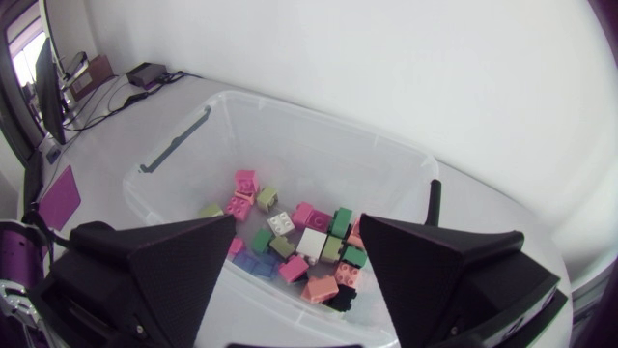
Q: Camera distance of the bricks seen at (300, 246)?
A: around 28.1 cm
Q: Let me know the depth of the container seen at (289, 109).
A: around 24.7 cm
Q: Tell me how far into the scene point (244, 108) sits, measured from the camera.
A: around 26.9 cm
